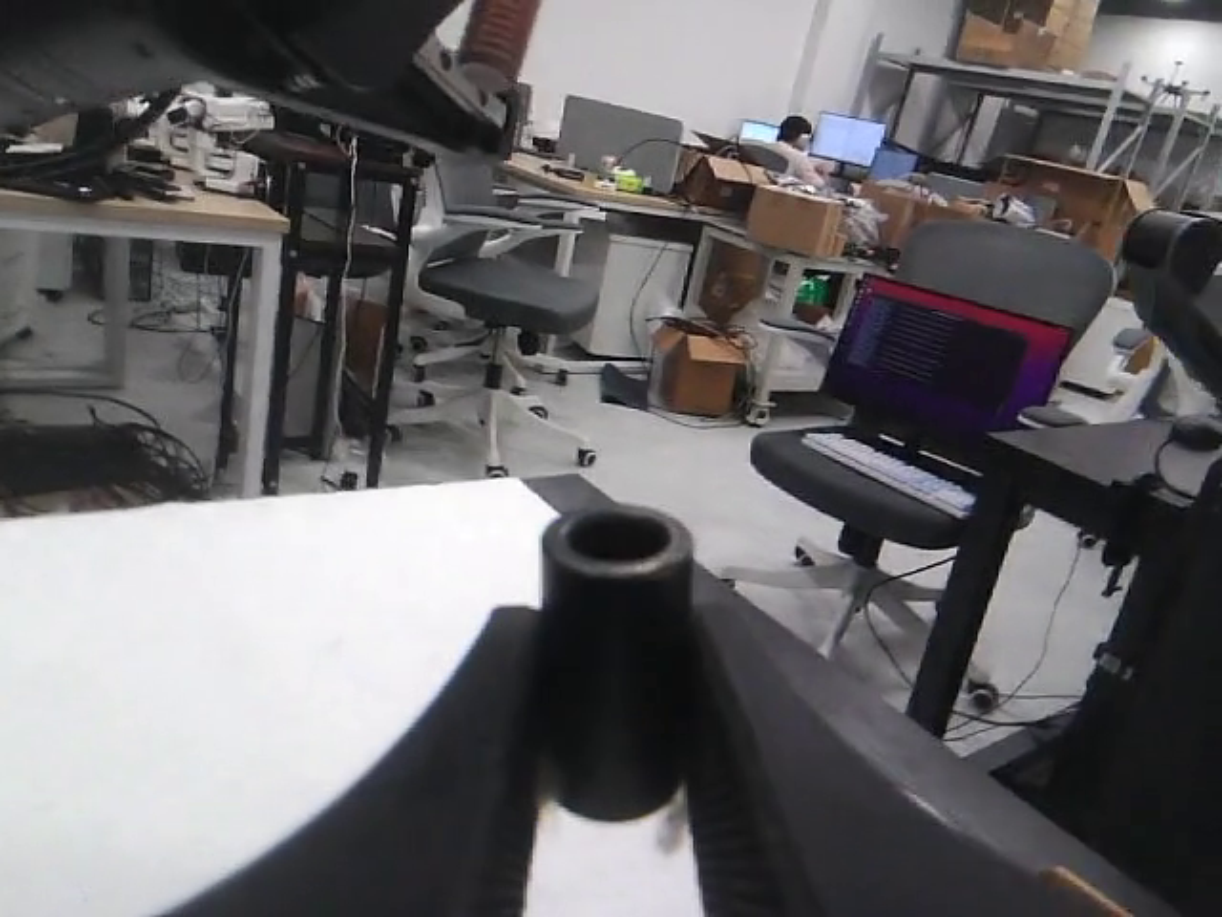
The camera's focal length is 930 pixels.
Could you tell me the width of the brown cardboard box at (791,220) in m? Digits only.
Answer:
0.21
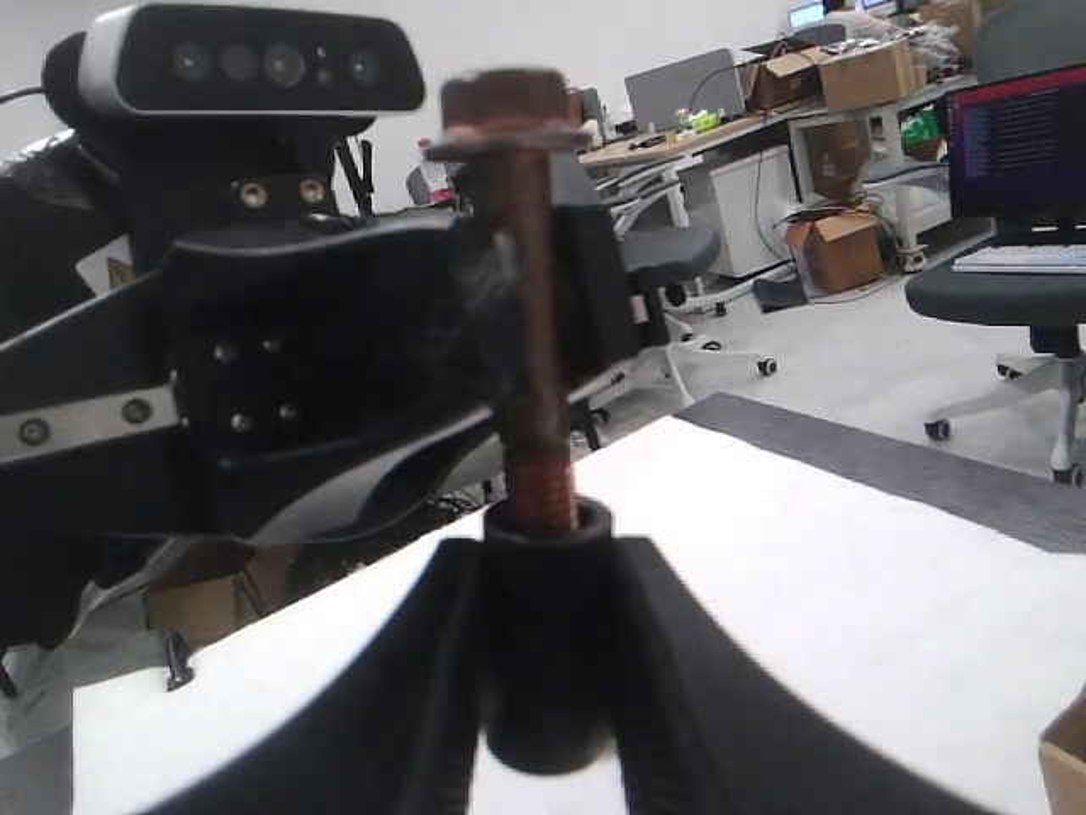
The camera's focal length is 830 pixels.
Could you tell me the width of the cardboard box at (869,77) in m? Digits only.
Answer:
0.21
